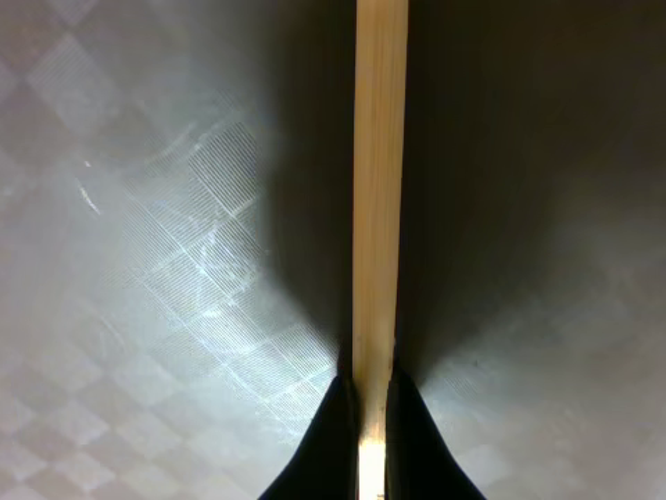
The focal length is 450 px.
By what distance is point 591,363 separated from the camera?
8.7cm

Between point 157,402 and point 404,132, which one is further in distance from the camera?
point 157,402

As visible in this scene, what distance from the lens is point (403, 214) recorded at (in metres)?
0.077

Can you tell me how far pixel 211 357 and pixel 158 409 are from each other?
22 millimetres

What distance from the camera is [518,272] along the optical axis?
0.080m

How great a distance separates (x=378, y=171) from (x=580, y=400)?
66mm

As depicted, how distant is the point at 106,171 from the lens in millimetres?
81

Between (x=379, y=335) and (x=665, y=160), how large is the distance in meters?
0.056

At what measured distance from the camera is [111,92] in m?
0.074

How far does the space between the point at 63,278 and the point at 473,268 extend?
0.080 m

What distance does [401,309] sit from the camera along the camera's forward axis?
8.6 centimetres

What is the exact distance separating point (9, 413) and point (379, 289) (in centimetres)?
9.8

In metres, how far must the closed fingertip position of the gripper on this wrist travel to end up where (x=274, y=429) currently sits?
0.023

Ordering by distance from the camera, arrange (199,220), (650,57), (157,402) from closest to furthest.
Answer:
(650,57)
(199,220)
(157,402)

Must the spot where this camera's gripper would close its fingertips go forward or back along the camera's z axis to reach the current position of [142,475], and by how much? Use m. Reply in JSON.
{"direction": "forward", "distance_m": 0.024}

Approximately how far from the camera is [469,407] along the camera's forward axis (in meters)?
0.096

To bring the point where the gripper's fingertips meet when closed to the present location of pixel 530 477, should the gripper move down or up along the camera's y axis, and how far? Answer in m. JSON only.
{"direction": "down", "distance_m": 0.019}

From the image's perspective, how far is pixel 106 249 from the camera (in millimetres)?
88

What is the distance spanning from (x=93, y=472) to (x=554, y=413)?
0.115 m

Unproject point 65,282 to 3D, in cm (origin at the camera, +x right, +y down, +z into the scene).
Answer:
(-5.3, 0.6, 9.3)

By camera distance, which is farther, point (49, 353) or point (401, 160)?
point (49, 353)

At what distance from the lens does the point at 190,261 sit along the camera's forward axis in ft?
0.286

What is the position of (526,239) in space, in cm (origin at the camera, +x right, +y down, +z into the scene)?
(3.4, -0.2, 7.7)

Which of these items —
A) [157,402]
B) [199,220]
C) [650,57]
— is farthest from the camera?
[157,402]

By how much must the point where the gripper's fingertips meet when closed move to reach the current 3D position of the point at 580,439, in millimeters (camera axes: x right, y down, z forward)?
(49, 8, 1)

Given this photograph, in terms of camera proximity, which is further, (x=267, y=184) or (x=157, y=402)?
(x=157, y=402)

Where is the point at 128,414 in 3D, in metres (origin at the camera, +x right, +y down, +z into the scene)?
(-0.048, 0.039, 0.109)
